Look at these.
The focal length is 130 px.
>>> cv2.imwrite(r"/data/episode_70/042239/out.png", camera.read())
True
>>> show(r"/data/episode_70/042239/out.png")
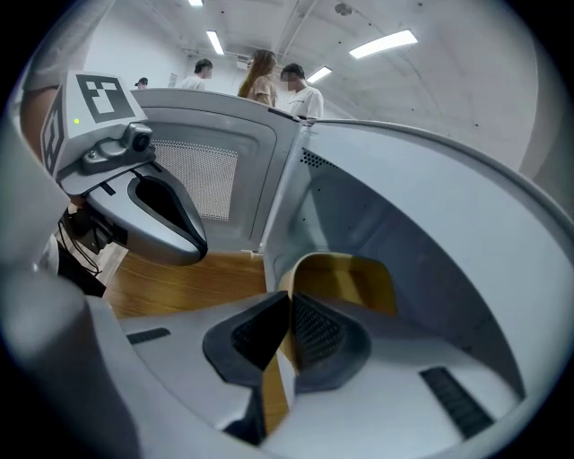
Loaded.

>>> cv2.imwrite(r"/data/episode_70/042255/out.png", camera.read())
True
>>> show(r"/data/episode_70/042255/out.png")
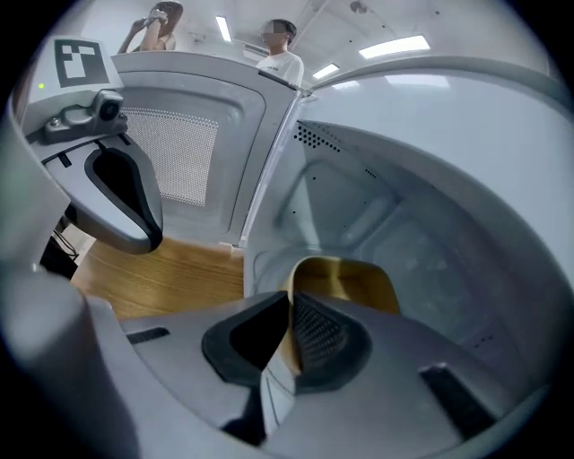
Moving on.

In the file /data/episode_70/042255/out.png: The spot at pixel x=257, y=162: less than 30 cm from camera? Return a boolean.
true
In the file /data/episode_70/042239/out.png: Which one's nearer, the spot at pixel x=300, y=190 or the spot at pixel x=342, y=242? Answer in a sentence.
For the spot at pixel x=300, y=190 versus the spot at pixel x=342, y=242, closer to the camera is the spot at pixel x=300, y=190.
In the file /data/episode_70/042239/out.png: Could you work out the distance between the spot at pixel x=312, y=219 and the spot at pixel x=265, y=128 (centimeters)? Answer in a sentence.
Going straight from the spot at pixel x=312, y=219 to the spot at pixel x=265, y=128 covers 16.0 cm.
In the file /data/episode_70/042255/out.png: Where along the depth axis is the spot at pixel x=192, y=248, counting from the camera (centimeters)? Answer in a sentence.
The spot at pixel x=192, y=248 lies at roughly 19.7 cm from the camera.
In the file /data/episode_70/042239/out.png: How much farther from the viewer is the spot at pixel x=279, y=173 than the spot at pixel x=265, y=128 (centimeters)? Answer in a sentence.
Relative to the camera, the spot at pixel x=279, y=173 is deeper than the spot at pixel x=265, y=128 by 3.9 cm.
